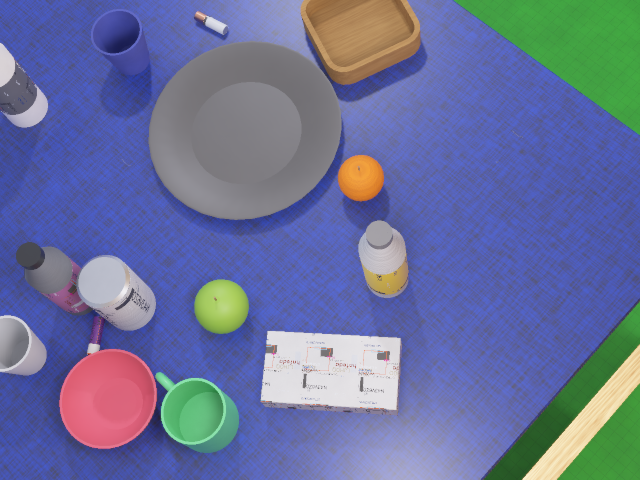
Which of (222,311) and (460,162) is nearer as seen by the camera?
(222,311)

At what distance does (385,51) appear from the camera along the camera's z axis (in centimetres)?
134.2

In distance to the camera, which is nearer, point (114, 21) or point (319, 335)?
point (319, 335)

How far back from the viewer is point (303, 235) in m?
1.31

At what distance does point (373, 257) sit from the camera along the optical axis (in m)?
1.14

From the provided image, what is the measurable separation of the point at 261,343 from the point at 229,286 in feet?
0.29

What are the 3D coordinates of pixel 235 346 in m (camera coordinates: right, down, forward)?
(-0.107, 0.135, 1.272)

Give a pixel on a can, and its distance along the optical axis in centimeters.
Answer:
[116, 292], 118.4 centimeters

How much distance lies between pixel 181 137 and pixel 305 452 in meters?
0.46

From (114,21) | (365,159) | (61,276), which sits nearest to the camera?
(61,276)

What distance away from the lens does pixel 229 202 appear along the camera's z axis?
1.32m

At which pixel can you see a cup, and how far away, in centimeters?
(18, 347), 130.2 centimeters

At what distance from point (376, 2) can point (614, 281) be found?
1.661 ft

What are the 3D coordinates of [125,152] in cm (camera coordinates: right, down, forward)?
(-26.8, -12.0, 138.0)

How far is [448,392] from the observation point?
1.22m

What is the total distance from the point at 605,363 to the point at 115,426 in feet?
3.44

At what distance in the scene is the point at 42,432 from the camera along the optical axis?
1.26m

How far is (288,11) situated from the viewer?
142.2 cm

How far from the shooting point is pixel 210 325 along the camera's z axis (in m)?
1.24
